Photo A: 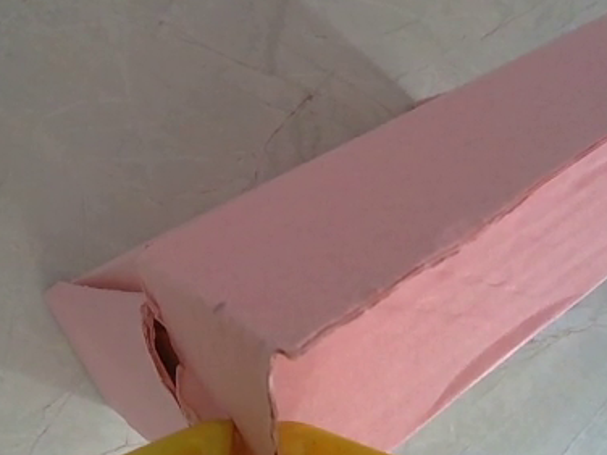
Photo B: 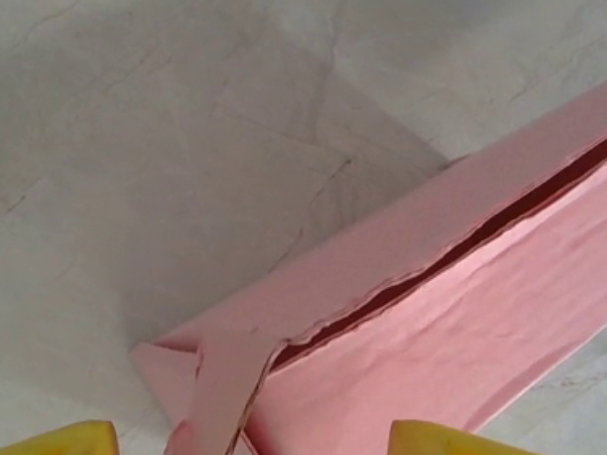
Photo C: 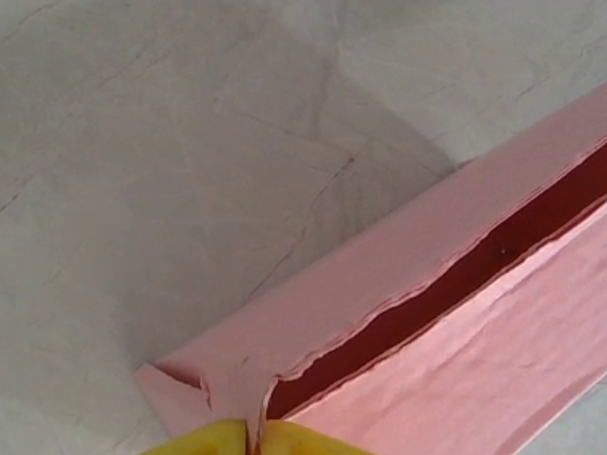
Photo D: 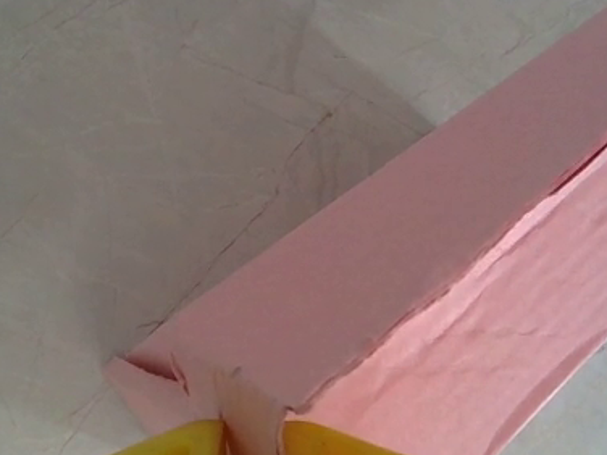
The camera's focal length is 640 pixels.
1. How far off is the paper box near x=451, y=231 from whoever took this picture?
4.3 in
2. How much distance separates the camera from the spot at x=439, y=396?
4.7 in
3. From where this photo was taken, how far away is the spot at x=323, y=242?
4.8 in
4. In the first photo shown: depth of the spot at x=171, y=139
7.9 in
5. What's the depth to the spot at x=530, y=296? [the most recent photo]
5.2 in
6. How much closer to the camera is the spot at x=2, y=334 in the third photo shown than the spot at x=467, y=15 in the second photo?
4.0 in
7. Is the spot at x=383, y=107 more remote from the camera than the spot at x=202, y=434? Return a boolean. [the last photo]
true
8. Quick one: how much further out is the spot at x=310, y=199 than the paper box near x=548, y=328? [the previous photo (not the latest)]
3.9 in
